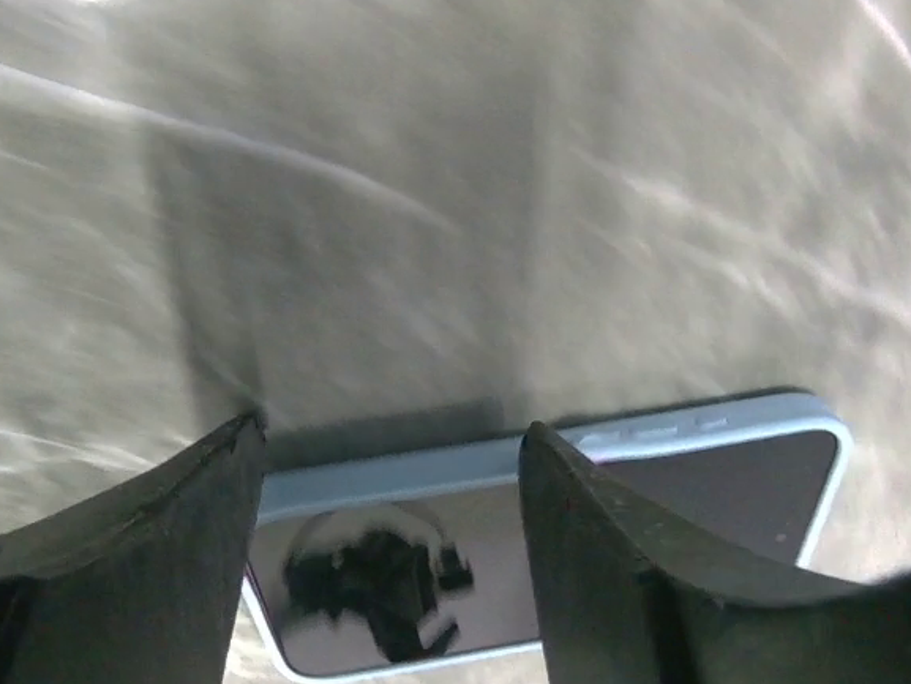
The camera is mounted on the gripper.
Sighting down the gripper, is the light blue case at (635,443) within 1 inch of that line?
nope
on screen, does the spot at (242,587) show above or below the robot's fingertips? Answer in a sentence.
The spot at (242,587) appears below the robot's fingertips in the photo.
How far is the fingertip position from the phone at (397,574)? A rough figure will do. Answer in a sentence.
The gap from the gripper tips to the phone at (397,574) is around 4 centimetres.
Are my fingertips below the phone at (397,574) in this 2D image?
Nope.
